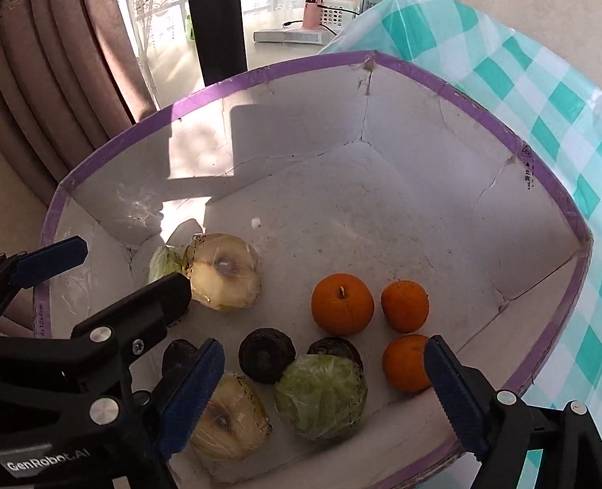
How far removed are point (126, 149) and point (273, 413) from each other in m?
0.232

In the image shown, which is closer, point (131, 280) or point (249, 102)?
point (249, 102)

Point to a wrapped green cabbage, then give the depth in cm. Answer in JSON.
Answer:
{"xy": [321, 396], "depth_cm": 14.1}

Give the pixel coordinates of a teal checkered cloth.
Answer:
[596,117]

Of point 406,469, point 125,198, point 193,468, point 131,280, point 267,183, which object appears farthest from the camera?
point 267,183

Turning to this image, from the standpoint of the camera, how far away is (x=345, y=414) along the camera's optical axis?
0.139 m

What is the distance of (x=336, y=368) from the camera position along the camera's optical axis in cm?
15.3

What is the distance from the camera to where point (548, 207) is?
0.449ft

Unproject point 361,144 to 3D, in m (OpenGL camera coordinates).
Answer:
(0.068, 0.116, -0.303)

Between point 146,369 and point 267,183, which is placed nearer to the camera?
point 146,369

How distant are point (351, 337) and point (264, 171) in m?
0.185

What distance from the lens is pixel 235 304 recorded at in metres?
0.190

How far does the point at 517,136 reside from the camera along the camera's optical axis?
0.145 m

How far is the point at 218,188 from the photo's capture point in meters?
0.269

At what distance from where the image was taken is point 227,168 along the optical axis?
10.20 inches

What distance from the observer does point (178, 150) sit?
0.215 meters

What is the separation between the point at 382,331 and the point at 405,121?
19.4 cm

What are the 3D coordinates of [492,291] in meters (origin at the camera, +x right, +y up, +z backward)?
(0.171, -0.039, -0.206)

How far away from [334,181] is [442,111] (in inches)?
5.05
